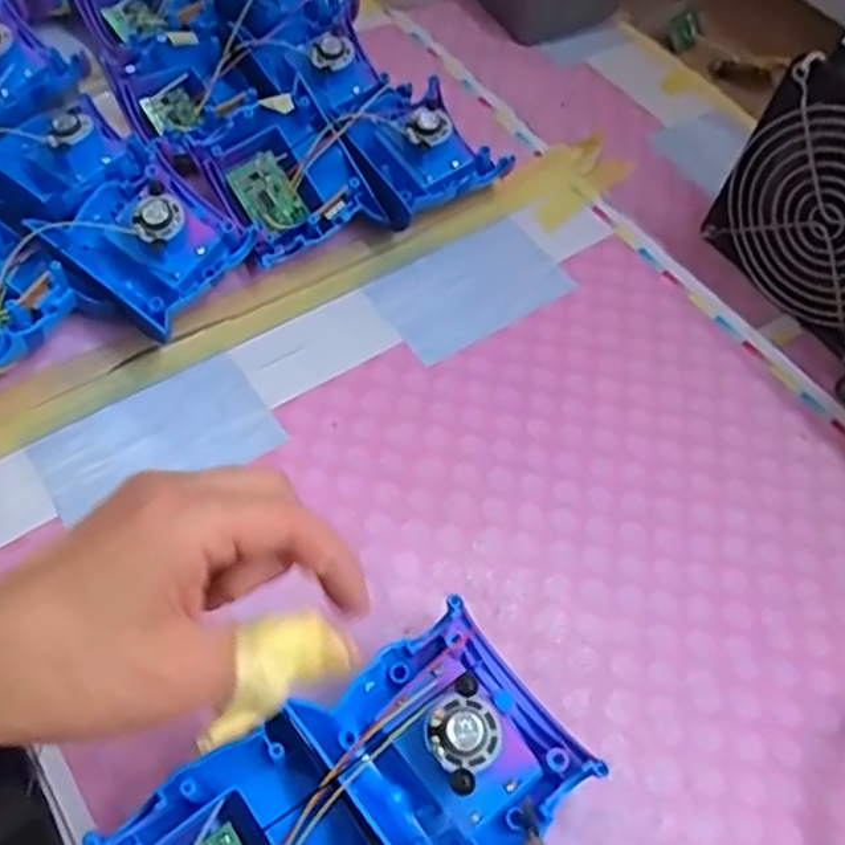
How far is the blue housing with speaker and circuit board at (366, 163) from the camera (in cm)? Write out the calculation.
Edges: (253, 257), (513, 158)
Real size ≈ 15.6 cm
Size in the image = √((513 − 253)² + (257 − 158)²) = 278 px
Focal length ≈ 810 px
Distance from the camera = focal length × real size / size in the image = 810 × 15.6 / 278 = 45.5 cm
